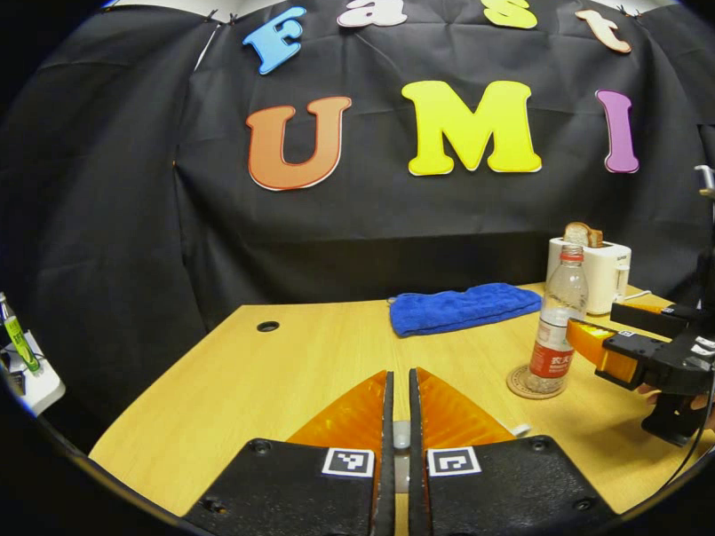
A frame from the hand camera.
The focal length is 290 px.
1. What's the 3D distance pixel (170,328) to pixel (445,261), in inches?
The distance is about 30.4 in.
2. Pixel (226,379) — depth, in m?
Estimated at 0.391 m.
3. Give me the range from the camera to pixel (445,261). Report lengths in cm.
64.9 cm, roughly.
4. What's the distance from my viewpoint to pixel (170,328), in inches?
That's 25.9 in.
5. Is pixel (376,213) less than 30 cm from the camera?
No.
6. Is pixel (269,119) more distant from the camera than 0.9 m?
No.
